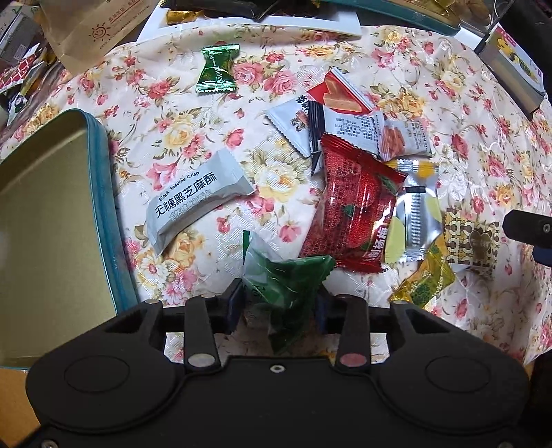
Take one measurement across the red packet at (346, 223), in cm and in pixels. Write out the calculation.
Real size ≈ 7.0 cm
Endpoints: (336, 264), (365, 152)
Size in the image = √((365 - 336)² + (264 - 152)²) = 116 px
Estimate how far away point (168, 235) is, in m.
0.156
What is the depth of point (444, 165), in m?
0.179
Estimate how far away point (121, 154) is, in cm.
17.8
